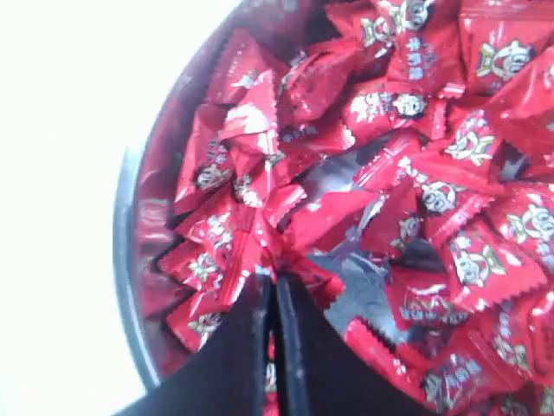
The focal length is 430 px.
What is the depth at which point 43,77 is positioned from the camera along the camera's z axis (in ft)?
0.694

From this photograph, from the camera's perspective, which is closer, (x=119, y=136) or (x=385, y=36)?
(x=385, y=36)

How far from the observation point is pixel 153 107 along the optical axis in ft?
0.515

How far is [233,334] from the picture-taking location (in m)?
0.083

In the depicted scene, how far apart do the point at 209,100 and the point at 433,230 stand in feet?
0.306

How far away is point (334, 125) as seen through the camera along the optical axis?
0.506 ft

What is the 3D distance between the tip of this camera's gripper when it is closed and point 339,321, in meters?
0.069

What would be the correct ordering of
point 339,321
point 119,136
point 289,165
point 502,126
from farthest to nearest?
point 119,136 > point 339,321 > point 289,165 > point 502,126

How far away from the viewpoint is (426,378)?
157mm

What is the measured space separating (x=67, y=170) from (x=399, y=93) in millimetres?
162

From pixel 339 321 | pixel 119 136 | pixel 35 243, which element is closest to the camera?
pixel 339 321

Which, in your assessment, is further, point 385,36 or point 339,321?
point 339,321

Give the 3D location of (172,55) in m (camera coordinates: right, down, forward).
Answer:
(-0.036, -0.047, 0.152)

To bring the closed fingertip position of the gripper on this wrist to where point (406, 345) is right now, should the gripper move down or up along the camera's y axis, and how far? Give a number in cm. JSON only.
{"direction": "down", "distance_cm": 2.9}

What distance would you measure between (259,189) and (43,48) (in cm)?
13.6

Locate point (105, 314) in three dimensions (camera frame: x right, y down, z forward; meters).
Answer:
(-0.086, 0.063, 0.217)

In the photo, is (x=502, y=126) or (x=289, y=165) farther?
(x=289, y=165)

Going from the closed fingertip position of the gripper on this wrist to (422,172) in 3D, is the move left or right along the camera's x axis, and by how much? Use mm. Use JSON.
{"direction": "right", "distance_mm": 52}

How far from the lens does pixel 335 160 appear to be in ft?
0.532

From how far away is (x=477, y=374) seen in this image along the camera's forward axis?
0.151m

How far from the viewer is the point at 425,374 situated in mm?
158

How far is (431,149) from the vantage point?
0.489ft

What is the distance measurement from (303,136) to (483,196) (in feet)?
0.208

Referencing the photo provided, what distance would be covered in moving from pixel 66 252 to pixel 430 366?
178mm

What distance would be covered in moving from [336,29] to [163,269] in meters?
0.113

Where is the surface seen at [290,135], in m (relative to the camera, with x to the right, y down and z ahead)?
(0.005, -0.019, 0.154)

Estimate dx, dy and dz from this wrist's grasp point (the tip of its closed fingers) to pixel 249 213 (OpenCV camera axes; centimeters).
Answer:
(-1.0, -2.2, 4.8)
